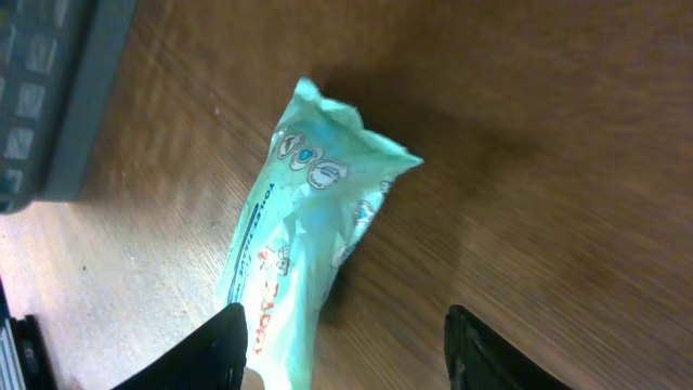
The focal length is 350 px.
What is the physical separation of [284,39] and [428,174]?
11.4 cm

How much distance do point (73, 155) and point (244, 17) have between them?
21.8cm

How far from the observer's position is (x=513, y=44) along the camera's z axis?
0.413 feet

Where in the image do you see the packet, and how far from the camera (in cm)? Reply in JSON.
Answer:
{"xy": [303, 244], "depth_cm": 12.3}

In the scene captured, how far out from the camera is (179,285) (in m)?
0.227

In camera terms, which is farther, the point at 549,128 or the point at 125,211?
the point at 125,211

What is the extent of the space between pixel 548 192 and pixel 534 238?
16mm

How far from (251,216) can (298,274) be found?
0.033 m

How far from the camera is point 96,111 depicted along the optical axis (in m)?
0.309

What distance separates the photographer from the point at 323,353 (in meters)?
0.160

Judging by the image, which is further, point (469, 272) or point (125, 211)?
point (125, 211)

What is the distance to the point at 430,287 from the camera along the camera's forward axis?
135mm

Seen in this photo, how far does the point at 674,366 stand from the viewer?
0.096 metres

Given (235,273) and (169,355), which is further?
(235,273)

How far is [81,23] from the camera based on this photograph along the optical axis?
10.66 inches

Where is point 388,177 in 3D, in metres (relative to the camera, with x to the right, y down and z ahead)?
(0.015, -0.006, 0.122)

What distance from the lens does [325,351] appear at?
6.29 inches

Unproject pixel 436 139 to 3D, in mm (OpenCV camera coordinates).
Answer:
(37, -22, 139)
